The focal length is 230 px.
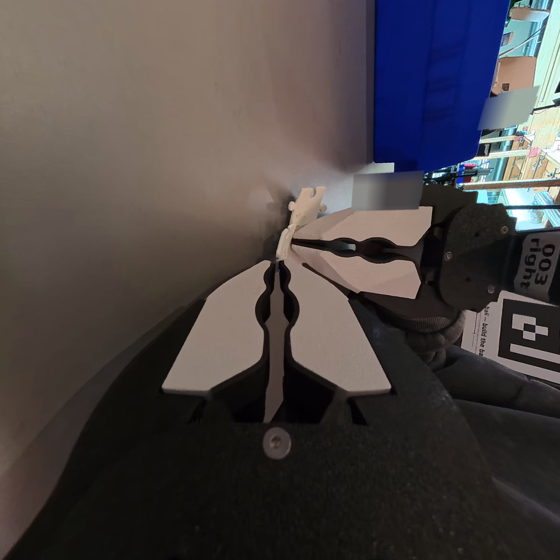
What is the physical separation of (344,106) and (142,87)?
0.19 metres

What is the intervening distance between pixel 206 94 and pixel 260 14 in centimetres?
5.9

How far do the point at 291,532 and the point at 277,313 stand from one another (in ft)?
0.43

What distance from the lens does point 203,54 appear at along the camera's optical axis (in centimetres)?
9.4

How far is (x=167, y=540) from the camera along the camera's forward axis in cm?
3.8

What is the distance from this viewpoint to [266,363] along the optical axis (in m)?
0.07

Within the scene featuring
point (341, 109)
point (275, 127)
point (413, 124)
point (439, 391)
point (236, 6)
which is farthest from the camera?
point (413, 124)

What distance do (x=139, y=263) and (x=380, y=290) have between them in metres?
0.14

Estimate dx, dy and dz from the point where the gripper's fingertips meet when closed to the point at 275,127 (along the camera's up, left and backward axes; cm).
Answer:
(7.8, 0.1, 0.8)

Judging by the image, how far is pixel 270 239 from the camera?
0.483 feet

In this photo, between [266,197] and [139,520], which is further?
[266,197]

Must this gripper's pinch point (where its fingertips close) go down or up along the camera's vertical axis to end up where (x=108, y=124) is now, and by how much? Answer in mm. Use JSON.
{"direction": "up", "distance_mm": 38}

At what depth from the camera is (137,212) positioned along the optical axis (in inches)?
3.24

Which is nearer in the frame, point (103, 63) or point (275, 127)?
point (103, 63)

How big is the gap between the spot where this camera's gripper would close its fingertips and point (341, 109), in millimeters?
159

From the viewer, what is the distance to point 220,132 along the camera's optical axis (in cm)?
10.5

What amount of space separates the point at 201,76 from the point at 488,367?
0.45 meters

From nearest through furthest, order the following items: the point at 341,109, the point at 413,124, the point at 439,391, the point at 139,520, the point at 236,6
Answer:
the point at 139,520
the point at 439,391
the point at 236,6
the point at 341,109
the point at 413,124

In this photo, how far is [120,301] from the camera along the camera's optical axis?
8.2 cm

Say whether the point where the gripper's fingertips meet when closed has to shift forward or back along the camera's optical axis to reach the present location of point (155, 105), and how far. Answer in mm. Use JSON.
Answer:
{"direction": "back", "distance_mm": 61}

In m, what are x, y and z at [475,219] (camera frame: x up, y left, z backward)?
(0.040, -0.129, -0.155)

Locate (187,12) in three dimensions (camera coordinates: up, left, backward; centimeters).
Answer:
(9.8, 3.4, -8.6)

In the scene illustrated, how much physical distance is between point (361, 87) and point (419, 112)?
6.8cm

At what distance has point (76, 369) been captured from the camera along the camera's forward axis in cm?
7.4

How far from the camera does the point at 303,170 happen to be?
167 millimetres

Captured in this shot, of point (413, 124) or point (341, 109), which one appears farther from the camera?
point (413, 124)

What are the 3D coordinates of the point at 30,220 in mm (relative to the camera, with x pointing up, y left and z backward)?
(15, 65, -62)
